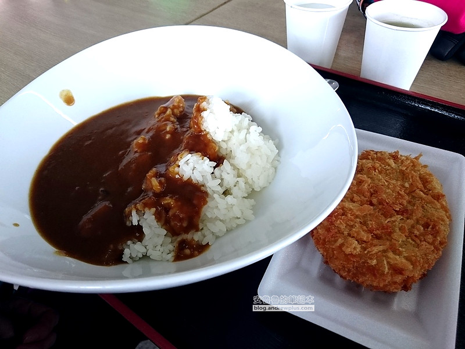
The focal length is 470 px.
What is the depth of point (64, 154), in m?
0.335
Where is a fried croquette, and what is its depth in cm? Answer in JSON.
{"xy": [386, 223], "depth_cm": 29.6}
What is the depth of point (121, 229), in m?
0.290
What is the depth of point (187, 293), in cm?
29.1
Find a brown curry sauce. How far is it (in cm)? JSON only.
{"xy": [120, 181], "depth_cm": 31.3}
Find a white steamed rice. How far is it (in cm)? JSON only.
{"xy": [217, 181], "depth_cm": 31.0}
